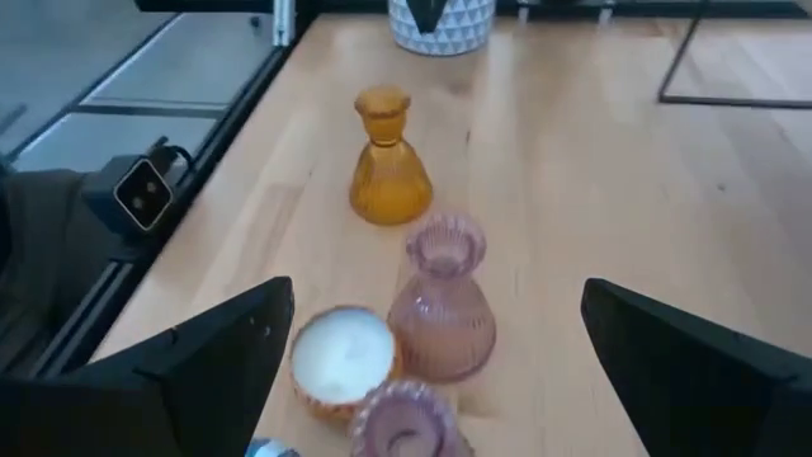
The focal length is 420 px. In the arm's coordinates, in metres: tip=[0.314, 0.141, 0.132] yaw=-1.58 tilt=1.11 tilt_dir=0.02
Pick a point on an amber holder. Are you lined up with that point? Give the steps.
Amber holder: pixel (386, 160)
Spot straight below the gripper: (444, 398)
Offset right in the image: about -0.032 m
Offset up in the image: about 0.183 m
Image right, in the arm's axes = (cos(yaw), sin(yaw)) = (cos(-1.58), sin(-1.58)) = (-0.009, -1.000)
Image up, in the arm's axes = (-sin(yaw), cos(yaw)) = (1.000, -0.009)
Move = offset right * image right + offset up * image up = -0.032 * (-0.009, -1.000) + 0.183 * (1.000, -0.009) = (0.183, 0.030) m
Target = tip + move = (0.314, 0.141) + (0.183, 0.030) = (0.497, 0.171) m
Length of the move = sqrt(0.183^2 + 0.030^2) = 0.185 m
Lined up (within 0.02 m)? 0.185 >= 0.02, so no
